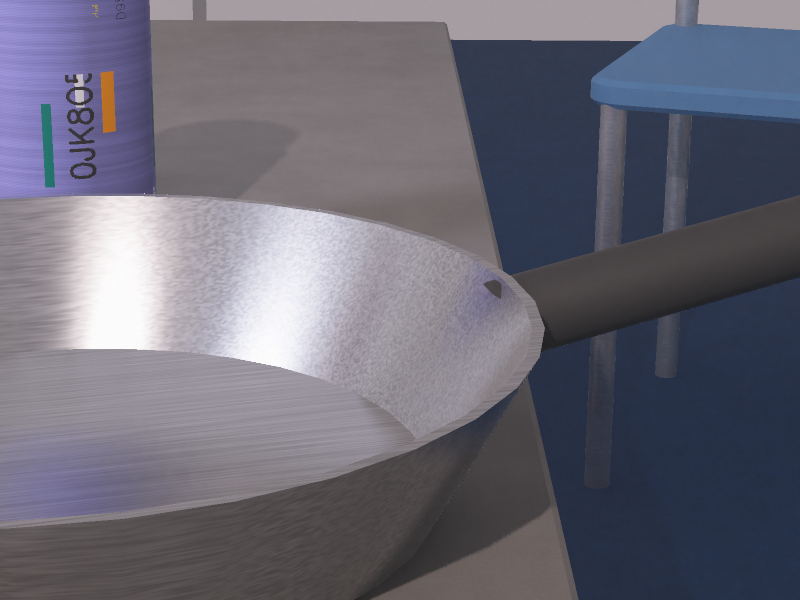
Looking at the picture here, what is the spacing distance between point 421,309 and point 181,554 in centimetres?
16.7

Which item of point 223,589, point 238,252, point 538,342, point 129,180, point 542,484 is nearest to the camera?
point 223,589

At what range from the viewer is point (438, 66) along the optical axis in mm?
1009

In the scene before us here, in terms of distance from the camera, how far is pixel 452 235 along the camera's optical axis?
66.9 centimetres

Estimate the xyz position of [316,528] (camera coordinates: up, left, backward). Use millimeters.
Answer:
(-45, 16, -345)

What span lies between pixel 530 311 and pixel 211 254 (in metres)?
0.133

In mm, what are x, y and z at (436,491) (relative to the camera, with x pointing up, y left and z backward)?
(-41, -8, -378)

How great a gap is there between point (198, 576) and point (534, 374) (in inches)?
78.14

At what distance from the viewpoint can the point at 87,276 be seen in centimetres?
53.1

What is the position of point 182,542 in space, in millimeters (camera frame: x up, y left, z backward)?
(-45, 41, -328)

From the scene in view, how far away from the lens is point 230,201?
1.745 ft

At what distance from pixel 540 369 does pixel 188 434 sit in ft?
6.174

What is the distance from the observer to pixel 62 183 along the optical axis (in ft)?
1.913

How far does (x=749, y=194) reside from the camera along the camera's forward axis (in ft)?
10.591

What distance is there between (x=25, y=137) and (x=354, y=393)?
6.35 inches

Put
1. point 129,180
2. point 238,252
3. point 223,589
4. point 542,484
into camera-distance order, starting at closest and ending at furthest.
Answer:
point 223,589 → point 542,484 → point 238,252 → point 129,180

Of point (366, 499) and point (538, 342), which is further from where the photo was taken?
point (538, 342)

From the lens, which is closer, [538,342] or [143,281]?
[538,342]

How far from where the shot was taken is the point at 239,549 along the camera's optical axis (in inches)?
13.25

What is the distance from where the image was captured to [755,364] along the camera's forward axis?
7.722 feet

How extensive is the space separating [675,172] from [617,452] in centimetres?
38.5

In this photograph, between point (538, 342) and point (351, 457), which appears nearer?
point (538, 342)

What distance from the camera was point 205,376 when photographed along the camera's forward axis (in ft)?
1.655
